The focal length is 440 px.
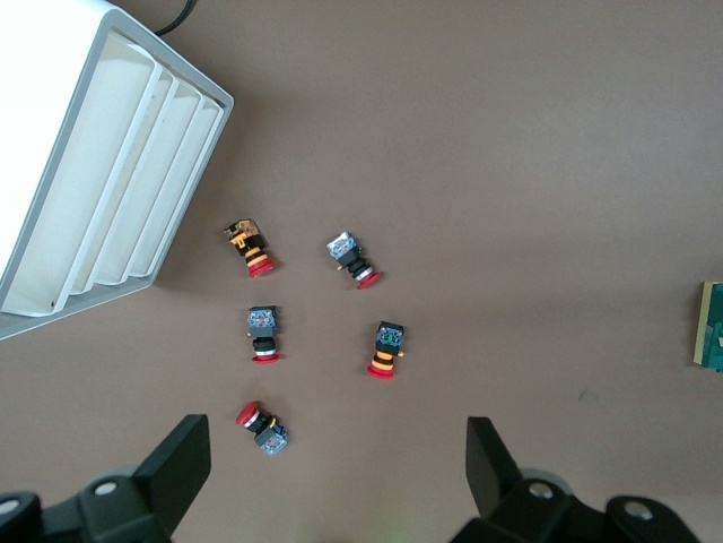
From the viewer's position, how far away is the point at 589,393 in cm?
64.9

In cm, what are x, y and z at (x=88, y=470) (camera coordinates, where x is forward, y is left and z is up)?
(67.4, 43.0, -30.1)

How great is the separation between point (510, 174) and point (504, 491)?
54.9 centimetres

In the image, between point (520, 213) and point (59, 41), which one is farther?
point (520, 213)

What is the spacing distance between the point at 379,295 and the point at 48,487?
59.9 centimetres

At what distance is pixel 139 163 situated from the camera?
451 mm

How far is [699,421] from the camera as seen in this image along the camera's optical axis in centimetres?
65.5

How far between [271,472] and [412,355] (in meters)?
0.285

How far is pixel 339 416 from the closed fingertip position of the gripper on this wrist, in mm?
516

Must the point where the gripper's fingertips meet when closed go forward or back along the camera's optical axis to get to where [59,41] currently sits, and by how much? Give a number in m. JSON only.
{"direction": "forward", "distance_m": 0.143}

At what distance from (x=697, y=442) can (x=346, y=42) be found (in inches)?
30.59

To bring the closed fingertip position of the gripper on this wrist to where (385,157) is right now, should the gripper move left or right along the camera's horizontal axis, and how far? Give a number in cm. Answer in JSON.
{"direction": "right", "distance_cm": 3.9}

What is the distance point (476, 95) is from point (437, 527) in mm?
646

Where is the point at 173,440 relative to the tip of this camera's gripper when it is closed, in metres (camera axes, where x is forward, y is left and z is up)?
(-0.033, 0.047, 0.013)

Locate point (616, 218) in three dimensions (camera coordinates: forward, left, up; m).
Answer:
(0.608, -0.351, 0.080)

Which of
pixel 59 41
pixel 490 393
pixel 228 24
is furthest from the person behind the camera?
pixel 490 393

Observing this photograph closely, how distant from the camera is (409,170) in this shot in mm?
600

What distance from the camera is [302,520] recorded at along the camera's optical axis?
26.96 inches

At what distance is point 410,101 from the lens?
0.586m

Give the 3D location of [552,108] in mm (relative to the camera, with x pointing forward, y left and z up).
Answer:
(586, -253, 227)

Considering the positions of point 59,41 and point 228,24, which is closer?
point 59,41

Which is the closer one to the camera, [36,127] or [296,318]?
[36,127]

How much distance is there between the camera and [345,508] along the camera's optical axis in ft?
2.233

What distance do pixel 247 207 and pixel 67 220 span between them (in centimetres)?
25.4

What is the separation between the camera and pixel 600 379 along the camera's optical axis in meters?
0.645

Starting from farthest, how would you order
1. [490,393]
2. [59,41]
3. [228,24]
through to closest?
[490,393] > [228,24] > [59,41]

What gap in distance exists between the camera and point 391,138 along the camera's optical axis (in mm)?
594
